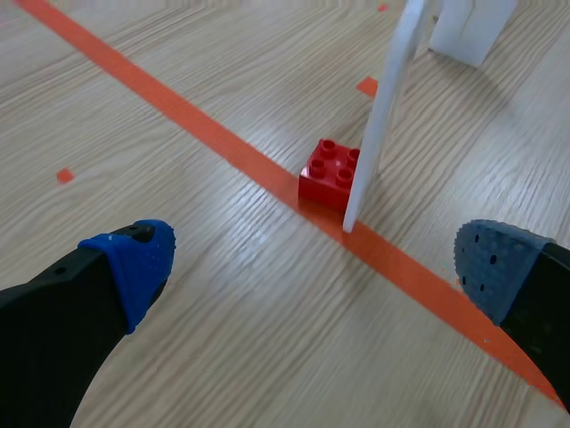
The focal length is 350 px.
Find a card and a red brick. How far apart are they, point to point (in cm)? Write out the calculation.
Card: pixel (388, 99), depth ≈ 13.1 cm
Red brick: pixel (331, 174), depth ≈ 19.6 cm
Gap across the image ≈ 2.4 cm
Depth gap = 19.6 − 13.1 = 6.5 cm
Total distance = √(gap across the image² + depth gap²) = √(2.4² + 6.5²) = 6.9 cm
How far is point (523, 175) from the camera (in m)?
0.229
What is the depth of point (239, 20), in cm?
30.2
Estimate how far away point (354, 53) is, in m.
0.286
